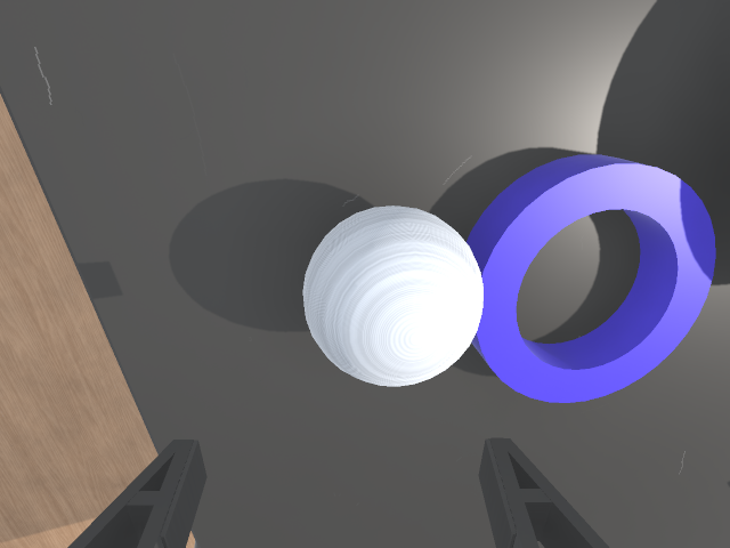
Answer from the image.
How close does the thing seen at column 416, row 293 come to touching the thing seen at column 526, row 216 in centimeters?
About 0.7 cm.
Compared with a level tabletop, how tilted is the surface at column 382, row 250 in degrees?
About 51 deg.
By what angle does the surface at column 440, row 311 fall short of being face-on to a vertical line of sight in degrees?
About 23 deg.
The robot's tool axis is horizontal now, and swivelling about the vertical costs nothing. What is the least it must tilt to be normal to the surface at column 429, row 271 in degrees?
About 54 deg.
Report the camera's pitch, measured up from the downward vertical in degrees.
About 24 deg.
